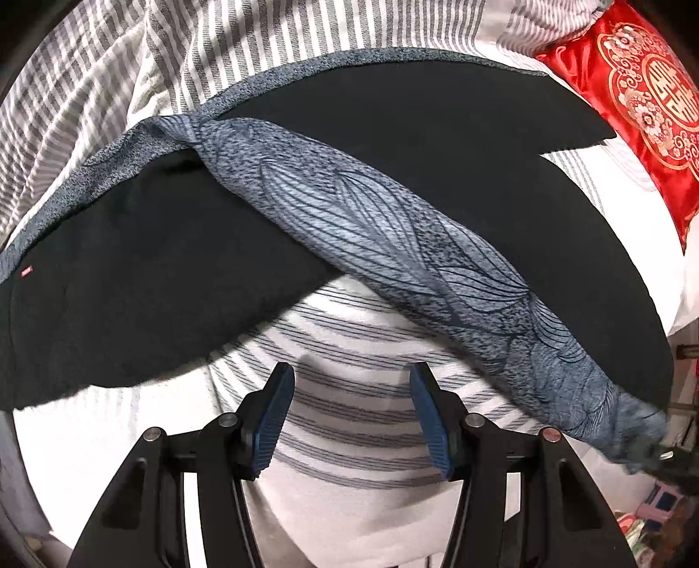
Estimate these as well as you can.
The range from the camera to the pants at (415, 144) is one hundred thirty-three millimetres.
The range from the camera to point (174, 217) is one hundred twenty-one millimetres.
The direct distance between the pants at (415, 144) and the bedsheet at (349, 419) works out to one hundred fifty millimetres.
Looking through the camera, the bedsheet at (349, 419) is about one hundred fourteen millimetres away.
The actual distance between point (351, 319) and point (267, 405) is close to fifty-five millimetres.
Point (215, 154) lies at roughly one hundred seventeen millimetres from the camera.
